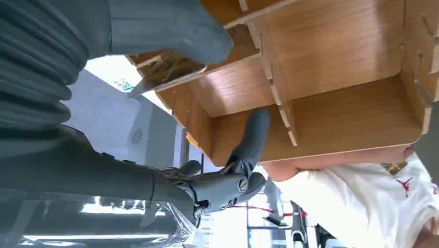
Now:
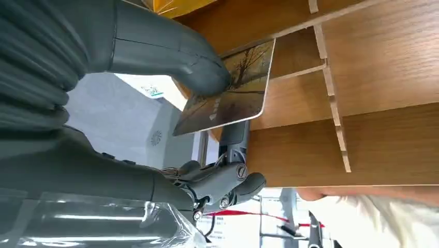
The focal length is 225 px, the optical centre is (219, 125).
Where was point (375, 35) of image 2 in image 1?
[306, 28]
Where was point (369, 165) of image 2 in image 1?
[312, 139]
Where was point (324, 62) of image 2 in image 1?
[259, 51]
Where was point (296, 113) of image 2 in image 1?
[253, 99]
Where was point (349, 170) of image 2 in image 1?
[296, 144]
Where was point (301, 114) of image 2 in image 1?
[258, 100]
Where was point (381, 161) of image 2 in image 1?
[322, 135]
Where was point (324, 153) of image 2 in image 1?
[278, 132]
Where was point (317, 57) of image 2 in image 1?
[253, 48]
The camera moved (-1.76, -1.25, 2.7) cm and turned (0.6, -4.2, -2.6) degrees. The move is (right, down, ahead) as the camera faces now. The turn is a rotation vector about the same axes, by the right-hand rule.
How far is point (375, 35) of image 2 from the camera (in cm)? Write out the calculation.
In image 1: (306, 28)
Lens distortion: small
Without the rotation = (306, 28) rotated by (-0.6, 4.2, 2.6) degrees = (330, 32)
Parallax in x = 330 − 375 = -45 px
Pixels from centre = 330 − 219 = 111 px
Depth = (focal length × move right − pixels from centre × move ahead) / parallax = (225 × (-1.76) − 111 × 2.7) / (-45) = (-396 − 299.7) / (-45) = -695.7 / (-45) = 15.5 cm
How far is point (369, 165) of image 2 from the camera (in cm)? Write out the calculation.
In image 1: (312, 139)
Lens distortion: small
Without the rotation = (312, 139) rotated by (-0.6, 4.2, 2.6) degrees = (331, 147)
Parallax in x = 331 − 369 = -38 px
Pixels from centre = 331 − 219 = 112 px
Depth = (focal length × move right − pixels from centre × move ahead) / parallax = (225 × (-1.76) − 112 × 2.7) / (-38) = (-396 − 302.4) / (-38) = -698.4 / (-38) = 18.4 cm
